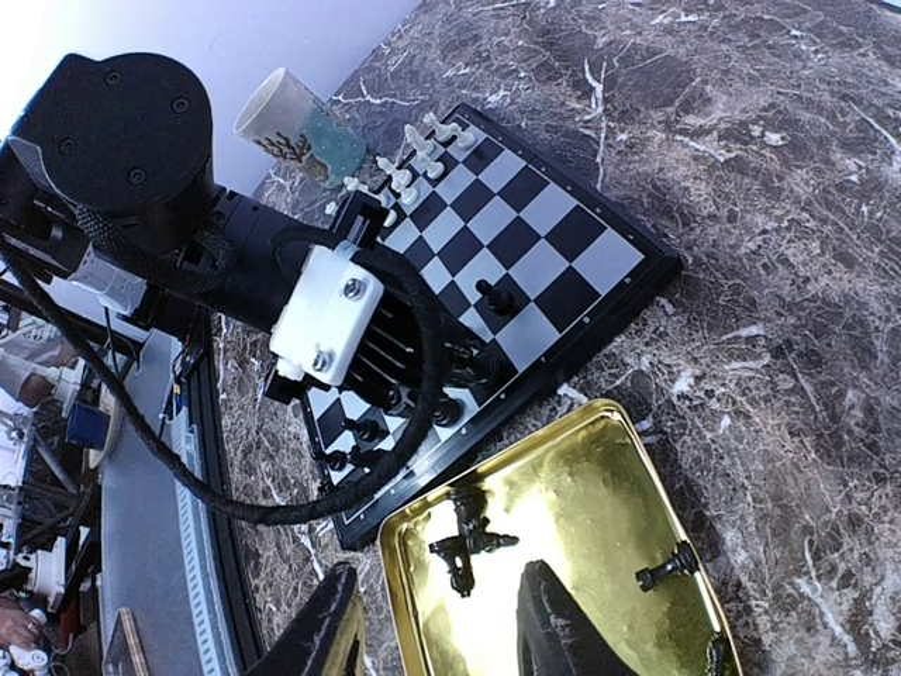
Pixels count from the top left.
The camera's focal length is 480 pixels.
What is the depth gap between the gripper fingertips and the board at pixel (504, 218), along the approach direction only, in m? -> approx. 0.266 meters
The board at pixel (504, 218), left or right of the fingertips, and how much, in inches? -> 1.8 inches to the right
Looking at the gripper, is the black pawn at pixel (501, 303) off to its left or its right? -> right
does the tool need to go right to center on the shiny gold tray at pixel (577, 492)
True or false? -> true
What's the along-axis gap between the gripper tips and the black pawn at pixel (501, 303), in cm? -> approx. 21.0 centimeters
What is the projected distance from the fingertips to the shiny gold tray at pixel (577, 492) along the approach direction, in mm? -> approx. 117 millimeters
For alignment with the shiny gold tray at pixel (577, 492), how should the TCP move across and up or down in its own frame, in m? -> 0.072 meters to the right, then 0.086 meters down
